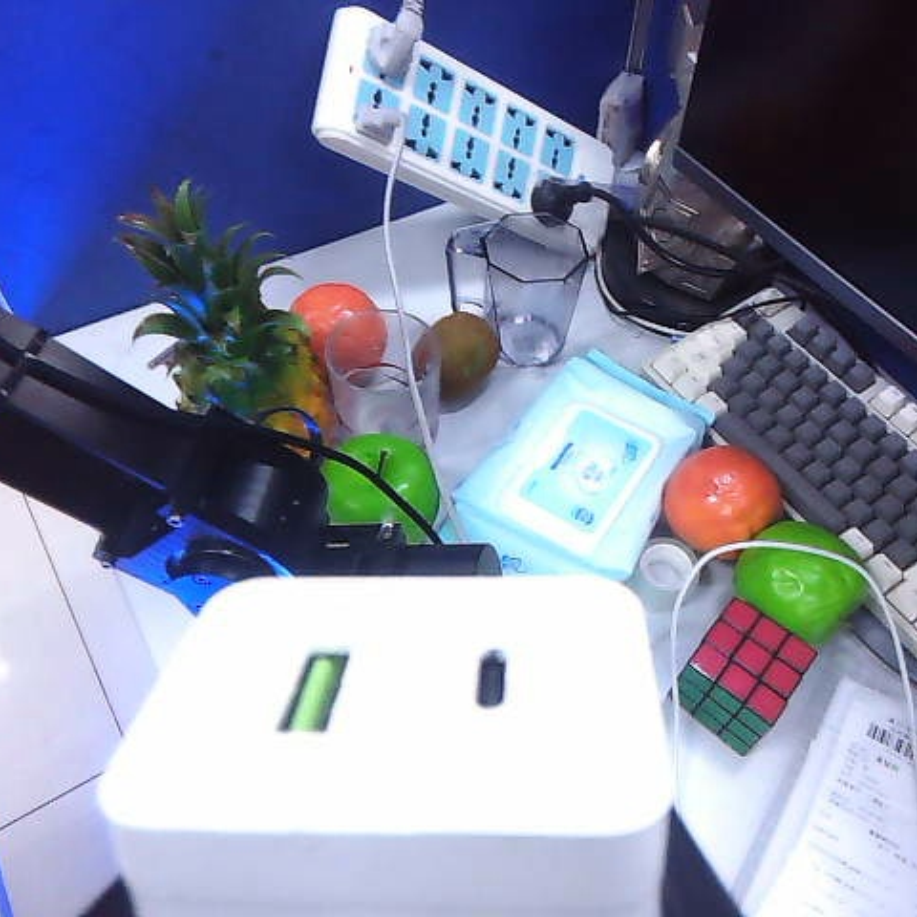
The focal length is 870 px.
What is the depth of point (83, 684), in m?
1.37
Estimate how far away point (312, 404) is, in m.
0.59
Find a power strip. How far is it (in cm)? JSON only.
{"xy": [467, 115], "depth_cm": 68.6}
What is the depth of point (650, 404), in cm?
64.4
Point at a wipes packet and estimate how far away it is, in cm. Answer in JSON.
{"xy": [560, 469], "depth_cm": 60.6}
